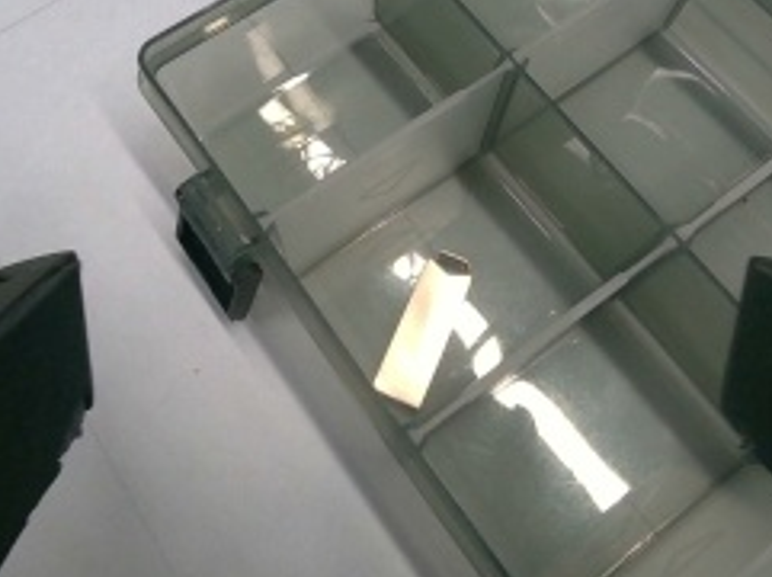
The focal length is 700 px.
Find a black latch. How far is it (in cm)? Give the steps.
Pixel: (219, 248)
Endpoints: (187, 183), (254, 289)
Size in pixels = sqrt((254 - 187)**2 + (289 - 183)**2) = 125 px
Real size ~ 2.6 cm
Depth = focal length * real size / size in pixels = 700 * 2.6 / 125 = 14.6 cm
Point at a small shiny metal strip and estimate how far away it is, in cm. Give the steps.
Pixel: (421, 334)
Endpoints: (400, 316), (447, 337)
Size in pixels = sqrt((447 - 400)**2 + (337 - 316)**2) = 51 px
Real size ~ 1.2 cm
Depth = focal length * real size / size in pixels = 700 * 1.2 / 51 = 16.5 cm
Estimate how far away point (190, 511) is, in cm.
15.7
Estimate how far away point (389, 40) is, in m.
0.190
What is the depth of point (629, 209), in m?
0.137
